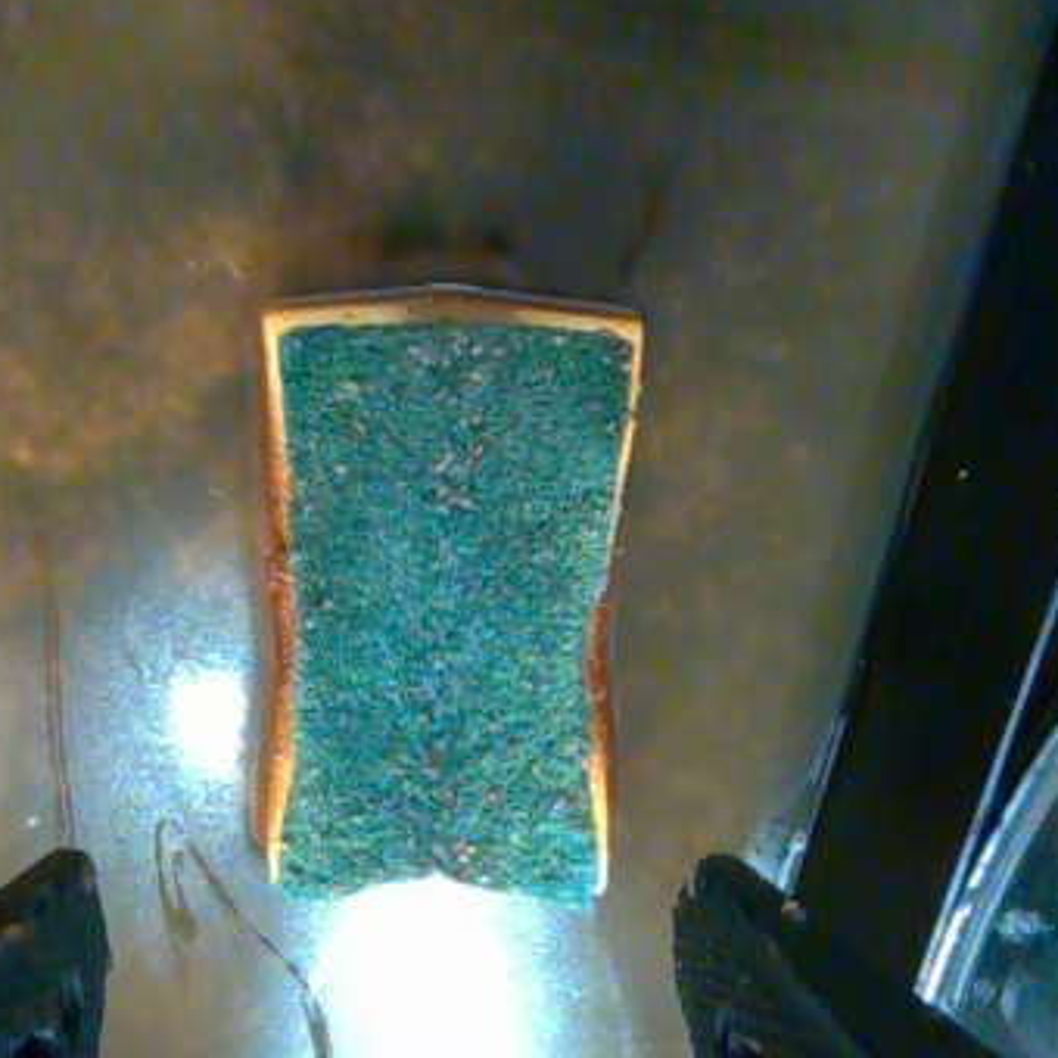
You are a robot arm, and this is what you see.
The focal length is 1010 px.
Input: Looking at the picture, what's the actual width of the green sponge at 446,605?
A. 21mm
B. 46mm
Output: B
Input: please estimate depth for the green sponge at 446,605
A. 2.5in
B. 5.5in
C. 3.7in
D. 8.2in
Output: B
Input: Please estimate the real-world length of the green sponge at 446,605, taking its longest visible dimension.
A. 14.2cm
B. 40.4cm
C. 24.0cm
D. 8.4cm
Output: D
